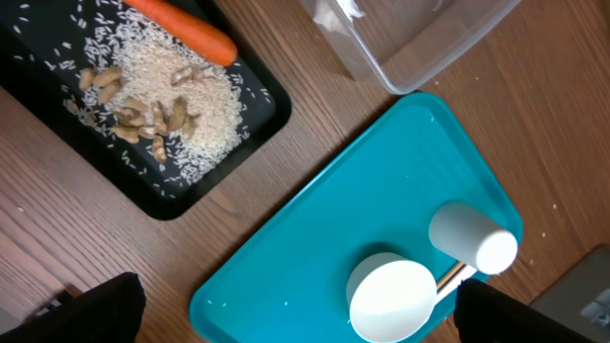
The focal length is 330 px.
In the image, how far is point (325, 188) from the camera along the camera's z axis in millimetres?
404

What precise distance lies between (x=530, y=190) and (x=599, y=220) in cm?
16.4

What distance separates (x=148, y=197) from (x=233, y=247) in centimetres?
11.5

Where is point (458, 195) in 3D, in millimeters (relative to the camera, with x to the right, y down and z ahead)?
(213, 34, 457)

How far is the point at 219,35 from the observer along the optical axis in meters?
0.315

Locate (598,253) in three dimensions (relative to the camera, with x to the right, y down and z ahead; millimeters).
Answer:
(487, 136, 545)

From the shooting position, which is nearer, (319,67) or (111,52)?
(111,52)

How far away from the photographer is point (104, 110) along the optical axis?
0.325 metres

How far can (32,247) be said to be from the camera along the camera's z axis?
1.123ft

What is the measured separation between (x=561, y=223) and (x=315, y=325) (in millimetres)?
424

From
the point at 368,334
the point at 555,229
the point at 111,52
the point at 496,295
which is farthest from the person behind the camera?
the point at 555,229

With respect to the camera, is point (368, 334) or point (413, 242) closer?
point (368, 334)

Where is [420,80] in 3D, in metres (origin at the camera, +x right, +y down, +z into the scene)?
(0.104, -0.082, 0.297)

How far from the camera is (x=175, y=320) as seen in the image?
1.316 ft

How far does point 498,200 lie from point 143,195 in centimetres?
46.5

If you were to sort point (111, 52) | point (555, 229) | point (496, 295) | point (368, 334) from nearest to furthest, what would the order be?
1. point (496, 295)
2. point (111, 52)
3. point (368, 334)
4. point (555, 229)

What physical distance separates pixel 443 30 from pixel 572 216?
383mm

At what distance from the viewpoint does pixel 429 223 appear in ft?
1.493

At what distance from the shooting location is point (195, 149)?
0.356m

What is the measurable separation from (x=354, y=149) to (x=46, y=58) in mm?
327

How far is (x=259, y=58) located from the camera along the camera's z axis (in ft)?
1.063

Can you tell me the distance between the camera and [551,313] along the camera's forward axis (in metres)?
0.516

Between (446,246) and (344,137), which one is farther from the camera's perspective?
(446,246)
